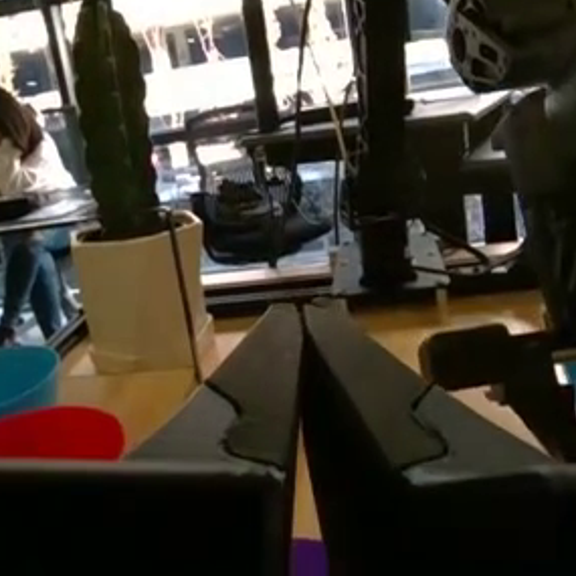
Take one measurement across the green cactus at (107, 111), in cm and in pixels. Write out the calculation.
Real span ~ 6.3 cm
Edge pixels: (79, 115), (145, 107)
Apparent span = sqrt((145 - 79)**2 + (115 - 107)**2) = 66 px
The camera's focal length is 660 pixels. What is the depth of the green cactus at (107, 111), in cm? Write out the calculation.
Distance from the camera = focal length * real span / apparent span = 660 * 6.3 / 66 = 63.0 cm
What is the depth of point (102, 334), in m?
0.642
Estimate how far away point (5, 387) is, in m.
0.496
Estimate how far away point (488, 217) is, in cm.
115.2
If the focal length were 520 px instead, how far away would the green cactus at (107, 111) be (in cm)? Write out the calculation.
Distance from the camera = focal length * real span / apparent span = 520 * 6.3 / 66 = 49.6 cm
